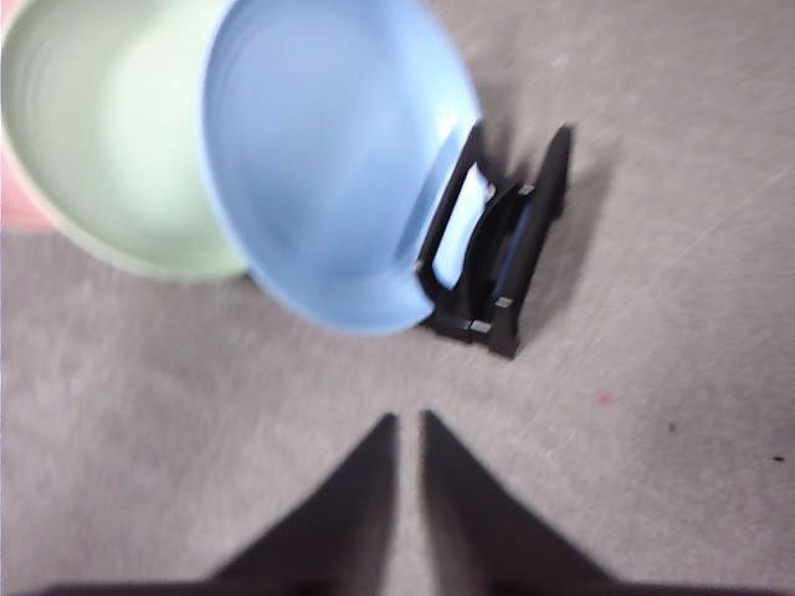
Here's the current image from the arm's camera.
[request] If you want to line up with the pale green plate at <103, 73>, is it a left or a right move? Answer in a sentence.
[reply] The side of the gripper that the pale green plate at <103, 73> is on is the left.
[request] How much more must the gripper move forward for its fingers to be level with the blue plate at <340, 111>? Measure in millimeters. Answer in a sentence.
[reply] The gripper's remaining advance to be level with the blue plate at <340, 111> is 237mm.
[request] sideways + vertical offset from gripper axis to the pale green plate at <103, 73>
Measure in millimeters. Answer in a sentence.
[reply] To line the gripper up with the pale green plate at <103, 73> in its own frame, it should move 183mm left and 75mm up.
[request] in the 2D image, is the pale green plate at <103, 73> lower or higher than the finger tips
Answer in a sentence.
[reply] In the 2D image, the pale green plate at <103, 73> appears higher than the finger tips.
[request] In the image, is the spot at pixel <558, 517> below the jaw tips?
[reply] Yes.
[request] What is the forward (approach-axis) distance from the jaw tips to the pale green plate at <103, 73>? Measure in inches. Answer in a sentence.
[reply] The gripper's remaining advance to be level with the pale green plate at <103, 73> is 10.3in.
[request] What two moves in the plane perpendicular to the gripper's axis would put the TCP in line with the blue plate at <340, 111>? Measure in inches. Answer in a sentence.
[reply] The in-plane displacement from the gripper axis to the blue plate at <340, 111> amounts to 1.5in left and 2.2in up.
